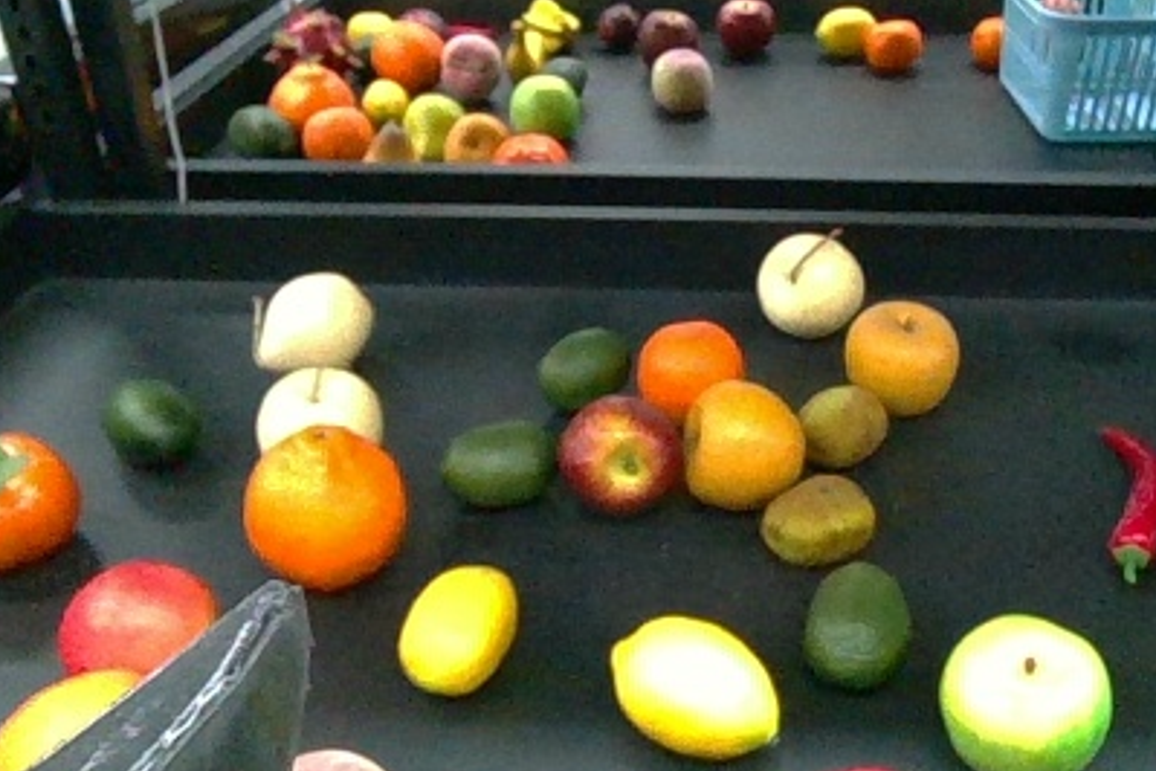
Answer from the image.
Question: Cropping away the half of the image without the green apple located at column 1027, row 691, which half would be kept, right or left?
Answer: Right.

Question: If the green apple were pushed to the right in the image, would it end up nearer the photo's centre?
Answer: No.

Question: With pixel columns counted from the left edge, is the red chili located at column 1134, row 543's column minus the centre column negative or positive?
Answer: Positive.

Question: Which way would a fan aimed from the lemon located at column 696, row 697 at the red chili located at column 1134, row 543 push the air, right or left as seen by the camera?
Answer: Right.

